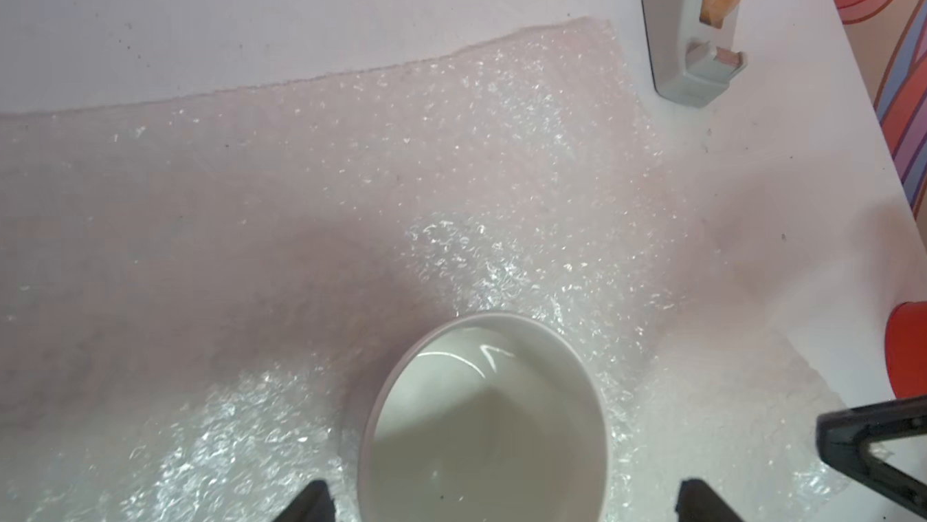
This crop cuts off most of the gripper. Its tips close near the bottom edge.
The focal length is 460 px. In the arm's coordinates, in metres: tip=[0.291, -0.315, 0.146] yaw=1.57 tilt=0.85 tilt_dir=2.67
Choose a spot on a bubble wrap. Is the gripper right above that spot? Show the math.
Bubble wrap: pixel (198, 214)
Going straight down, the gripper lands at: (371, 441)
Error right in the picture: about -0.077 m
Error up in the picture: about 0.088 m
Picture right, in the arm's axes = (cos(yaw), sin(yaw)) = (cos(1.57), sin(1.57)) = (0.001, 1.000)
Picture up, in the arm's axes = (-sin(yaw), cos(yaw)) = (-1.000, 0.001)
Move = error right * picture right + error up * picture up = -0.077 * (0.001, 1.000) + 0.088 * (-1.000, 0.001) = (-0.088, -0.077) m
Goal = tip + move = (0.291, -0.315) + (-0.088, -0.077) = (0.203, -0.392) m
Distance to move = sqrt((-0.088)^2 + (-0.077)^2) = 0.117 m
Lined up (within 0.02 m)? 0.117 >= 0.02, so no
